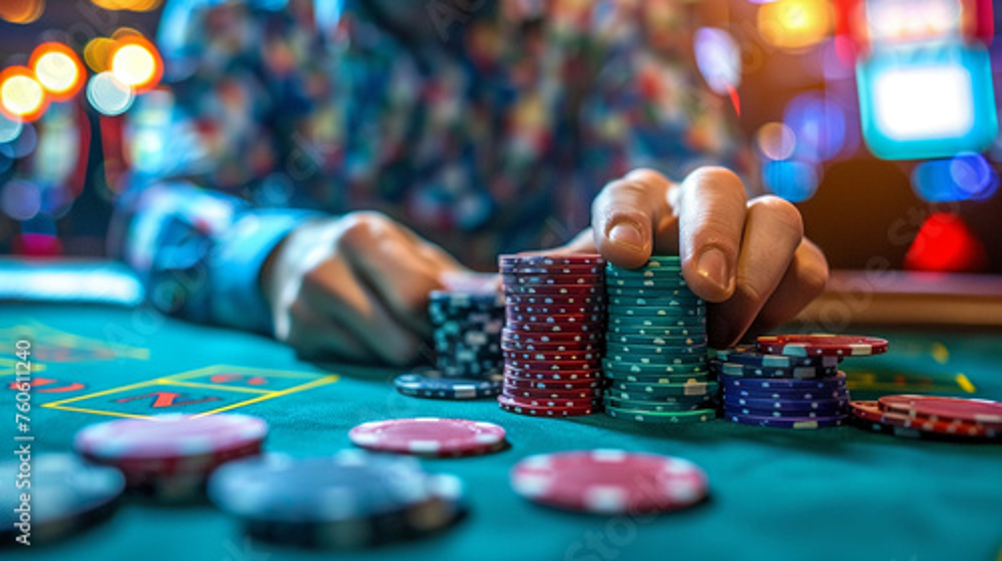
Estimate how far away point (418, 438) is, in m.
0.346
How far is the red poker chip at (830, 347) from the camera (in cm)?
39.2
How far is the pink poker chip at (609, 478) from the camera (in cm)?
30.1
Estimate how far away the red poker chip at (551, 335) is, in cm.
40.1
